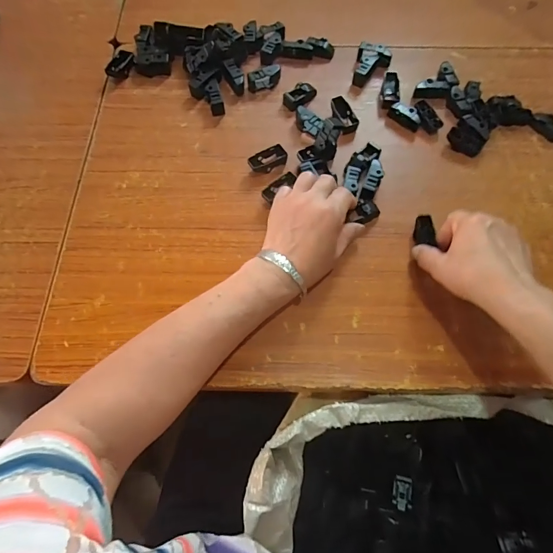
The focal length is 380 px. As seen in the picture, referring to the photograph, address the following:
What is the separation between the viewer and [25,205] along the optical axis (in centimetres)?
46.7

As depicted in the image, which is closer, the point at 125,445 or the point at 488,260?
the point at 125,445

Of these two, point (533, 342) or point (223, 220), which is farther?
point (223, 220)

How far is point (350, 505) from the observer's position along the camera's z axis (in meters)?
0.386

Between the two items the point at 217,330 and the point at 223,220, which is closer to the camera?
the point at 217,330

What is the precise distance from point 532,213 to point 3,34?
791mm

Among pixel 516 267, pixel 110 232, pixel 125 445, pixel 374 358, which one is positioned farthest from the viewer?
pixel 110 232

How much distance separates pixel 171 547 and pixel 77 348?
222 mm

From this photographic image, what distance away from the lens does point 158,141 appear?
0.504 m

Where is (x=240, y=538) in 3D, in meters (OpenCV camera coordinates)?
(-0.030, 0.219, 0.317)

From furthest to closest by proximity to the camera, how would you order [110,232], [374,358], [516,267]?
1. [110,232]
2. [374,358]
3. [516,267]

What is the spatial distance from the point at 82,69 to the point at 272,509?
0.614 metres

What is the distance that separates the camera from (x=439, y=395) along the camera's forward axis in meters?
0.402

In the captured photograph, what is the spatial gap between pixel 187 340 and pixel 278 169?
26.5cm

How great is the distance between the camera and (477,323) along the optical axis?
39.6 centimetres

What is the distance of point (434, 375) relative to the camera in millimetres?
385

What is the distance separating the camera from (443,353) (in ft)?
1.284

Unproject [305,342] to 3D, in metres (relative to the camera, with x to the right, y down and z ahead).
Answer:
(0.031, 0.070, 0.397)

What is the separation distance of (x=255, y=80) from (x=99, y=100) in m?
0.218

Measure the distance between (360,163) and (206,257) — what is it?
8.76 inches

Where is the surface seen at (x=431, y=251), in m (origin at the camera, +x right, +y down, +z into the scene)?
(0.162, -0.026, 0.397)

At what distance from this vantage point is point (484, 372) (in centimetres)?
38.3

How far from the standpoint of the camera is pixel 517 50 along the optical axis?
22.66 inches
